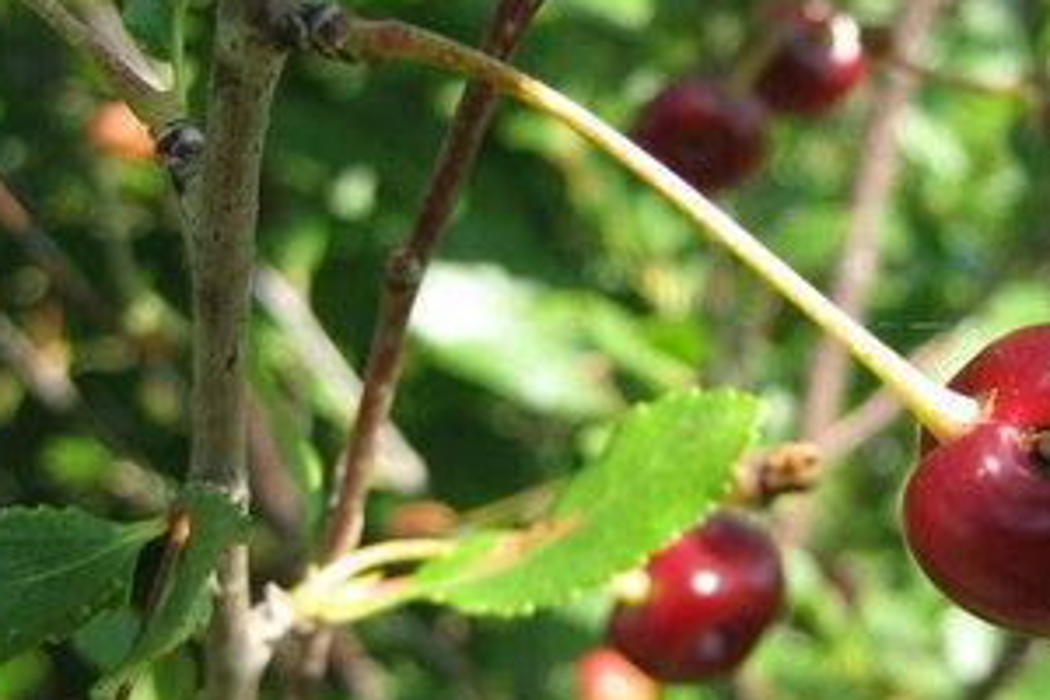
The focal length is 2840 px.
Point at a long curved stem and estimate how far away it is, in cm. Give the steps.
Pixel: (670, 190)
Edge pixels: (327, 8), (978, 414)
Size in pixels = √((978 - 327)² + (414 - 8)²) = 767 px
Actual size ≈ 4.1 cm
Depth = focal length × actual size / size in pixels = 2840 × 4.1 / 767 = 15.2 cm
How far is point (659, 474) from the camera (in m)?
0.178
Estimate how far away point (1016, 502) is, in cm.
15.7
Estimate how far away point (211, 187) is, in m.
0.147
